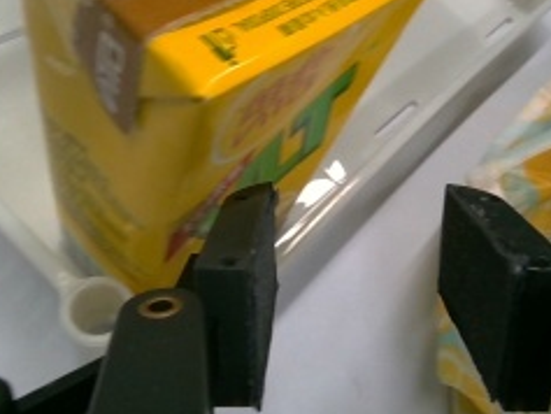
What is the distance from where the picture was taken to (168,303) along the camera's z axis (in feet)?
0.245

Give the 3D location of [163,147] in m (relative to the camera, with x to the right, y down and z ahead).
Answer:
(-0.017, -0.009, 0.081)

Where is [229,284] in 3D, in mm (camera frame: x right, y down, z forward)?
(-7, 11, 74)

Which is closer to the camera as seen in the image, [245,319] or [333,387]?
[245,319]

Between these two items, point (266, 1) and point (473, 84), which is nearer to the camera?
point (266, 1)

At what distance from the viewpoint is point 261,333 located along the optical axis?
81mm

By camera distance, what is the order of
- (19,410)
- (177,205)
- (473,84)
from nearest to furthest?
(19,410), (177,205), (473,84)

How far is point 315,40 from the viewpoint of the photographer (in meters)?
0.079

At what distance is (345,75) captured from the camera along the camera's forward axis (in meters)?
0.109

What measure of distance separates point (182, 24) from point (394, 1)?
4.3 cm

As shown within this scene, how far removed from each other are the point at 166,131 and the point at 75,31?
0.020m

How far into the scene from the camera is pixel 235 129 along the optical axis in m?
0.086

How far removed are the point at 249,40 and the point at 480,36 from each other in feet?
0.812

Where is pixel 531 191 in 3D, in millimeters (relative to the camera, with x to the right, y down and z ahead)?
(91, -5, 173)

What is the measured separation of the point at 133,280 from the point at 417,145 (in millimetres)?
149

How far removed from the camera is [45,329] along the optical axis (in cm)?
15.1

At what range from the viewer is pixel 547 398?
0.248 ft

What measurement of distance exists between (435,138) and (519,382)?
172 mm

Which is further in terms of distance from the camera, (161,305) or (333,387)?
(333,387)

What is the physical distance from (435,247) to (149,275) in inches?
4.98

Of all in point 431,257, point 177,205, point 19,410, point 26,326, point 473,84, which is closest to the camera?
point 19,410

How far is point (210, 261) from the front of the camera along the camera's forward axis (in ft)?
0.250

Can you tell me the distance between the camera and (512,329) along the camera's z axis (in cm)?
7.2
